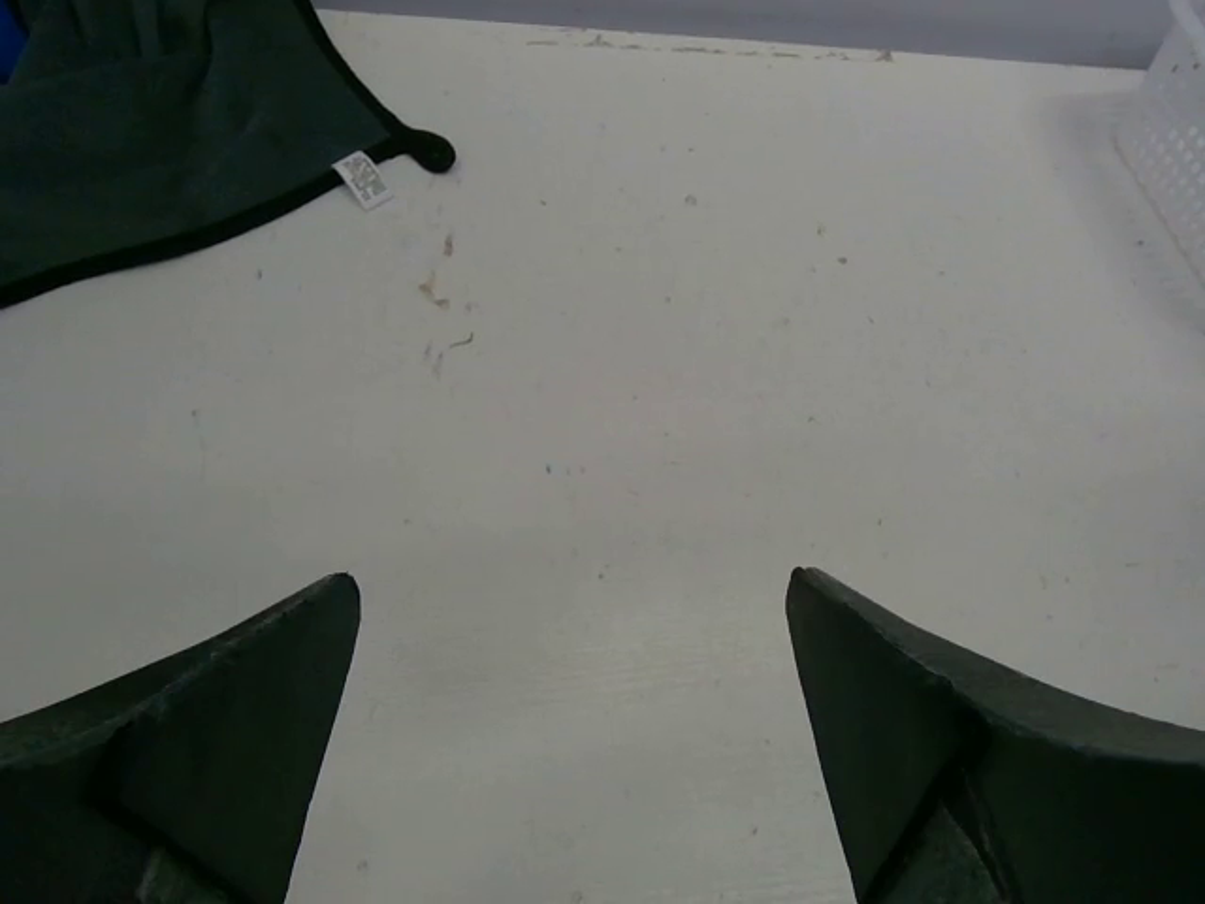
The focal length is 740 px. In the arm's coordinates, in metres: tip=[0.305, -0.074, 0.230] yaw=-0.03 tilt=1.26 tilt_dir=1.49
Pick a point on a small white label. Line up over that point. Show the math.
Small white label: at (364, 177)
Where the gripper would land: (526, 696)
Gap right in the picture ~ -0.112 m
Gap up in the picture ~ 0.297 m
Picture right, in the arm's axes = (cos(yaw), sin(yaw)) = (cos(-0.03), sin(-0.03)) = (1.000, -0.030)
Picture up, in the arm's axes = (-sin(yaw), cos(yaw)) = (0.030, 1.000)
Move = gap right * picture right + gap up * picture up = -0.112 * (1.000, -0.030) + 0.297 * (0.030, 1.000) = (-0.103, 0.300) m
Target = tip + move = (0.305, -0.074) + (-0.103, 0.300) = (0.202, 0.226) m
Distance to move = sqrt((-0.103)**2 + 0.300**2) = 0.317 m
Lined up to begin with (within 0.02 m)? 0.317 >= 0.02, so no
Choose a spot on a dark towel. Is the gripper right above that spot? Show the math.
Dark towel: at (153, 132)
Where the gripper would land: (526, 696)
Gap right in the picture ~ -0.222 m
Gap up in the picture ~ 0.291 m
Picture right, in the arm's axes = (cos(yaw), sin(yaw)) = (cos(-0.03), sin(-0.03)) = (1.000, -0.030)
Picture up, in the arm's axes = (-sin(yaw), cos(yaw)) = (0.030, 1.000)
Move = gap right * picture right + gap up * picture up = -0.222 * (1.000, -0.030) + 0.291 * (0.030, 1.000) = (-0.213, 0.298) m
Target = tip + move = (0.305, -0.074) + (-0.213, 0.298) = (0.092, 0.224) m
Distance to move = sqrt((-0.213)**2 + 0.298**2) = 0.366 m
Lined up (within 0.02 m)? 0.366 >= 0.02, so no
